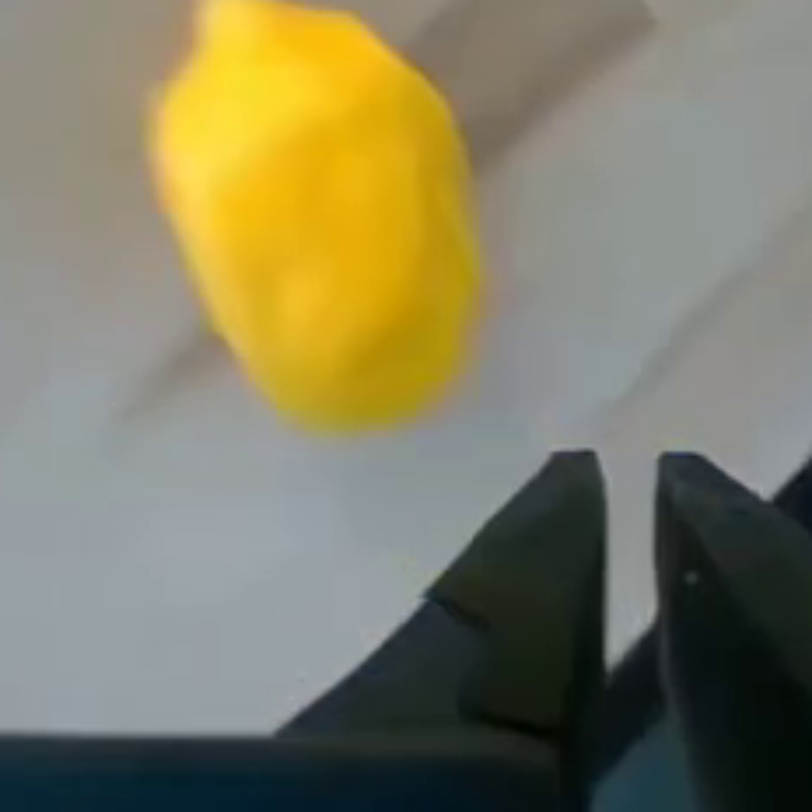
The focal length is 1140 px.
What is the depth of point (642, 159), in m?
0.221
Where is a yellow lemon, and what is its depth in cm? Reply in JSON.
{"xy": [306, 152], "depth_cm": 15.1}
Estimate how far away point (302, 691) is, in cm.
23.0
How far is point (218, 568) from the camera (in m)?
0.215
